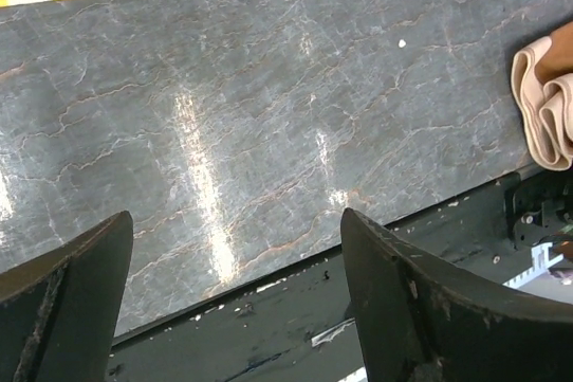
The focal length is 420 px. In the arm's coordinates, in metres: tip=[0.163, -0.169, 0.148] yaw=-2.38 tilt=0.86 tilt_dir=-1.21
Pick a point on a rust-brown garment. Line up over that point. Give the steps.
Rust-brown garment: pixel (541, 66)
Going straight down, the gripper lands at: (153, 176)
Offset right in the picture ≈ 0.384 m
Offset up in the picture ≈ 0.088 m
Picture right, in the arm's axes = (cos(yaw), sin(yaw)) = (cos(-2.38), sin(-2.38)) = (-0.724, -0.690)
Picture up, in the arm's axes = (-sin(yaw), cos(yaw)) = (0.690, -0.724)
Move = offset right × picture right + offset up × picture up = 0.384 × (-0.724, -0.690) + 0.088 × (0.690, -0.724) = (-0.217, -0.329) m
Target = tip + move = (0.163, -0.169) + (-0.217, -0.329) = (-0.054, -0.498) m
Distance to move = √((-0.217)² + (-0.329)²) = 0.394 m
Already lined up (within 0.02 m)? 0.394 ≥ 0.02, so no
